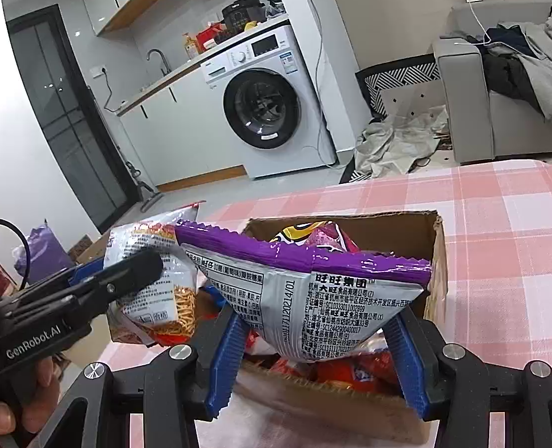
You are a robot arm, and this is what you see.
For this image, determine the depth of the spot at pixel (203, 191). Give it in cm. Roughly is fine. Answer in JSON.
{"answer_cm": 254}

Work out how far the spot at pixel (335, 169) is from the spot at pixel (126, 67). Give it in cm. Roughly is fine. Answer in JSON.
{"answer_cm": 260}

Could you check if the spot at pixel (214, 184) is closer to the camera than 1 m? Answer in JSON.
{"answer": false}

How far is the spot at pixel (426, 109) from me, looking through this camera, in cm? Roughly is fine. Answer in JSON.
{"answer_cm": 189}

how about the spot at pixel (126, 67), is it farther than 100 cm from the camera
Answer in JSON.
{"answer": true}

